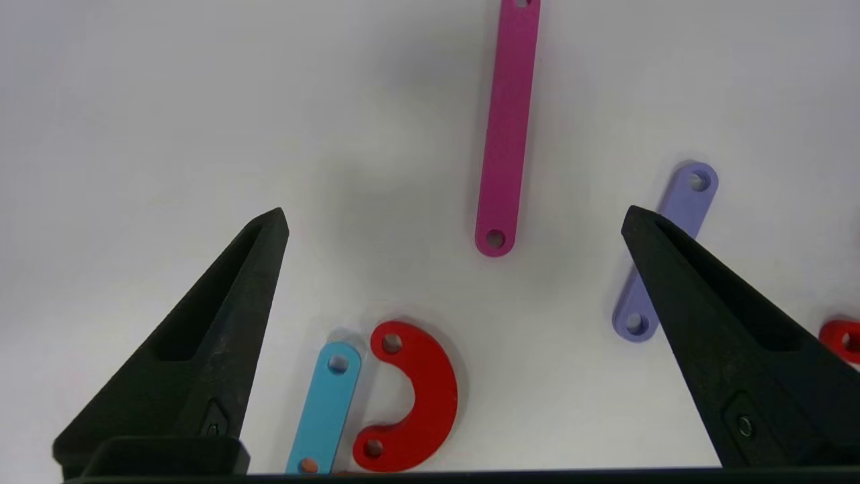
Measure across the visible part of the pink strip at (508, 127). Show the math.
Actual size: about 1.9 cm
Edges: (487, 125), (527, 129)
Size in pixels = sqrt((527 - 487)^2 + (129 - 125)^2) = 40 px
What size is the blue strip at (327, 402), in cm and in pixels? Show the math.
Actual size: about 5.7 cm
Edges: (311, 460), (345, 342)
Size in pixels = sqrt((345 - 311)^2 + (460 - 342)^2) = 123 px
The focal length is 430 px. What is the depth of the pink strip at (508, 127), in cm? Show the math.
Distance = focal length * actual size / size in pixels = 430 * 1.9 / 40 = 20.4 cm
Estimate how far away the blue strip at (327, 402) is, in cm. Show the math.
Distance = focal length * actual size / size in pixels = 430 * 5.7 / 123 = 19.9 cm
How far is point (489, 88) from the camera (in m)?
0.22
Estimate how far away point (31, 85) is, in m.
0.23
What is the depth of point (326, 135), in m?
0.22
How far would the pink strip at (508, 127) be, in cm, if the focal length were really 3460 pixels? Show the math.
Distance = focal length * actual size / size in pixels = 3460 * 1.9 / 40 = 164.3 cm
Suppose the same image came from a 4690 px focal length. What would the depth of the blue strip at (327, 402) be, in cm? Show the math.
Distance = focal length * actual size / size in pixels = 4690 * 5.7 / 123 = 217.3 cm
